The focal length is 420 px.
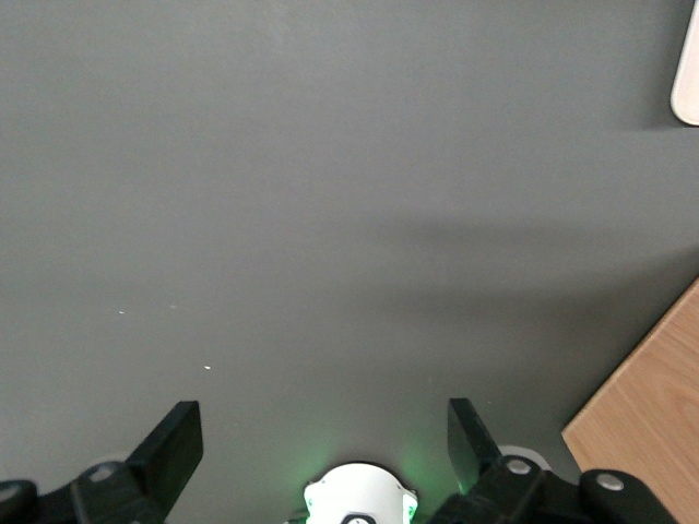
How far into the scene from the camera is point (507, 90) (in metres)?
0.481

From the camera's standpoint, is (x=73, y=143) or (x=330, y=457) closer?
(x=73, y=143)

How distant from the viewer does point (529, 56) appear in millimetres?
467

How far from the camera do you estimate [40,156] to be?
21.34 inches

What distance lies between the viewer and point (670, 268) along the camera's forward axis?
21.40 inches

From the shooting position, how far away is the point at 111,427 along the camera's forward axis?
2.313ft

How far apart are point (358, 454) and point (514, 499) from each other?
652mm

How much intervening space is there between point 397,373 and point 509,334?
171 mm

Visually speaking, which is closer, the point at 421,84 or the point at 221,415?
the point at 421,84

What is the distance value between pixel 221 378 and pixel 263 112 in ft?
1.304

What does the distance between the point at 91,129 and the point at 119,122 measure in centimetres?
3.9

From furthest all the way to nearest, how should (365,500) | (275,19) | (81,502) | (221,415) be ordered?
(221,415)
(365,500)
(275,19)
(81,502)

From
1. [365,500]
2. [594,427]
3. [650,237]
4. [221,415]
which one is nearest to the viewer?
[650,237]

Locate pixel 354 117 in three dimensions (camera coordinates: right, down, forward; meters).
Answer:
(0.002, -0.179, 0.502)

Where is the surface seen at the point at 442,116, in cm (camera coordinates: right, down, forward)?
(10.6, -17.8, 49.6)

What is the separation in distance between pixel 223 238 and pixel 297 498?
478 millimetres

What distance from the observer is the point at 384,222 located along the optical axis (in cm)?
54.6

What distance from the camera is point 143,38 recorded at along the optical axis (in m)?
0.484

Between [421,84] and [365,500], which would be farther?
[365,500]

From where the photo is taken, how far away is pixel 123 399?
0.681 metres

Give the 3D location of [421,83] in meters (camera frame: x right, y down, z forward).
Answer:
(0.078, -0.211, 0.484)

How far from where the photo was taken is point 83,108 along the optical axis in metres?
0.517

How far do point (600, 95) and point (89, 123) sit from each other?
2.002 ft
